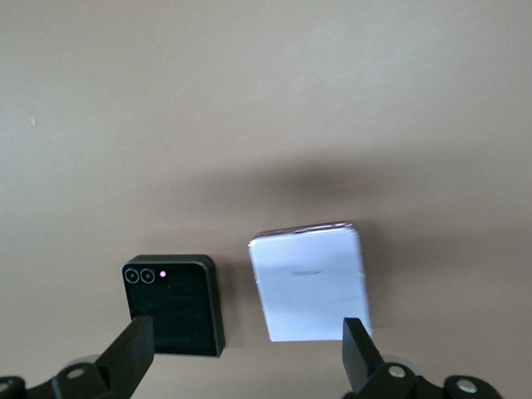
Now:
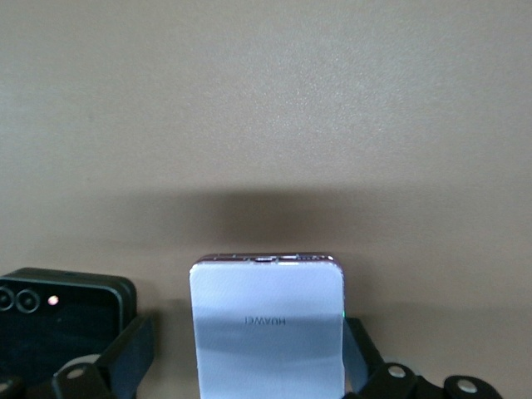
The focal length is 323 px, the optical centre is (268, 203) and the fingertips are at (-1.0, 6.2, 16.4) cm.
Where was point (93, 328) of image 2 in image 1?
[191, 290]
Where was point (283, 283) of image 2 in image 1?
[315, 246]
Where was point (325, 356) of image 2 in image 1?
[350, 293]
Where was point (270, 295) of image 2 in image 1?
[307, 255]
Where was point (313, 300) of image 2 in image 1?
[338, 255]
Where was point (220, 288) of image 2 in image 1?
[271, 254]
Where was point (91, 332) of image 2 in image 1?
[190, 292]
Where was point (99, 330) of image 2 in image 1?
[195, 290]
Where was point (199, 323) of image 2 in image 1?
[260, 279]
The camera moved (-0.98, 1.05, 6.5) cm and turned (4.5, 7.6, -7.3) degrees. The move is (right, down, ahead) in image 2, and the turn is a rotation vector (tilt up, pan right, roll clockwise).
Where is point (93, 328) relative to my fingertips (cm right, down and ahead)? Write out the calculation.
Same point in image 1: (191, 290)
Lens distortion: small
With the camera's turn undone = (191, 290) rotated by (-4.5, -7.6, 7.3) degrees = (128, 308)
Shift in x = 128 - 93 = 35 px
Pixels from centre = 128 - 268 = -140 px
Depth = (focal length * move right - pixels from centre * move ahead) / shift = (323 * (-0.98) - (-140) * 6.5) / 35 = (-316.54 - (-910)) / 35 = 593.46 / 35 = 17.0 cm
Right of the camera: about -9.4 cm
Down from the camera: about 6.6 cm
From the fingertips = (right, down, depth) - fingertips = (-9.4, 6.6, 17.0) - (-1.0, 6.2, 16.4) = (-8.4, 0.4, 0.6) cm
Would closing now pinch that exact spot? no
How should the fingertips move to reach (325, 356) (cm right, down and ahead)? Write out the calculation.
Same point in image 1: (350, 293)
Lens distortion: small
With the camera's turn undone = (350, 293) rotated by (-4.5, -7.6, 7.3) degrees = (294, 326)
Shift in x = 294 - 325 = -31 px
Pixels from centre = 294 - 268 = 26 px
Depth = (focal length * move right - pixels from centre * move ahead) / shift = (323 * (-0.98) - 26 * 6.5) / (-31) = (-316.54 - 169) / (-31) = -485.54 / (-31) = 15.7 cm
Right of the camera = (x - centre x) * depth / focal length = (325 - 268) * 15.7 / 323 = 2.8 cm
Down from the camera = (y - centre y) * depth / focal length = (356 - 203) * 15.7 / 323 = 7.4 cm
From the fingertips = (right, down, depth) - fingertips = (2.8, 7.4, 15.7) - (-1.0, 6.2, 16.4) = (3.8, 1.2, -0.7) cm
Would closing now pinch that exact spot? maybe
